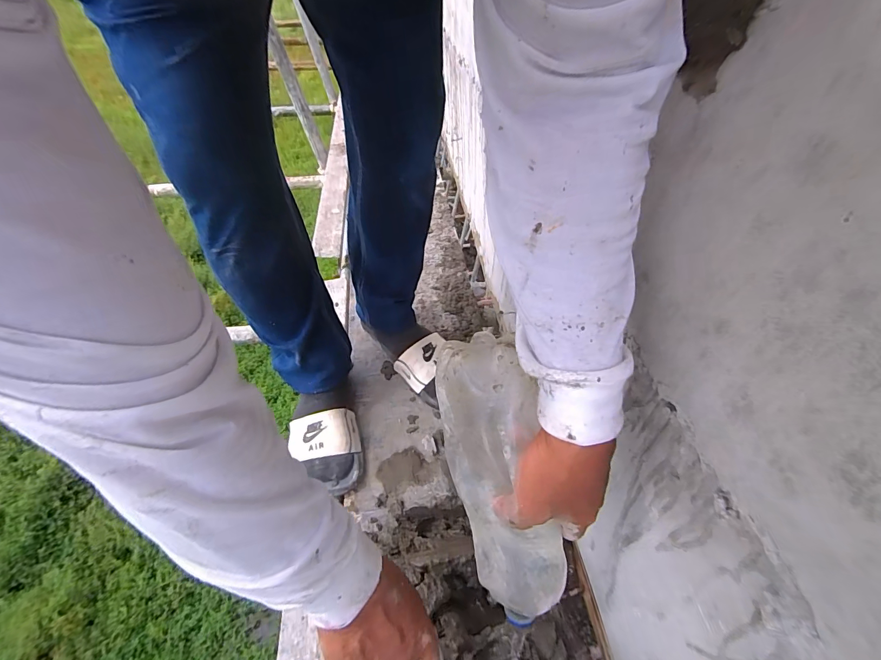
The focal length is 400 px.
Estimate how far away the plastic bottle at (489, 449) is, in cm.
36.0
